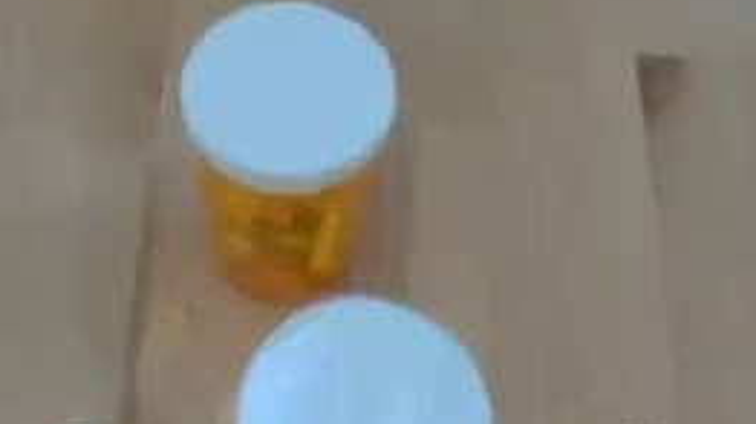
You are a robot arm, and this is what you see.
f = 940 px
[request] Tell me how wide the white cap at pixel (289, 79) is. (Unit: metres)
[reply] 0.044
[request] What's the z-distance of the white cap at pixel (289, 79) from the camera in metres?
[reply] 0.193
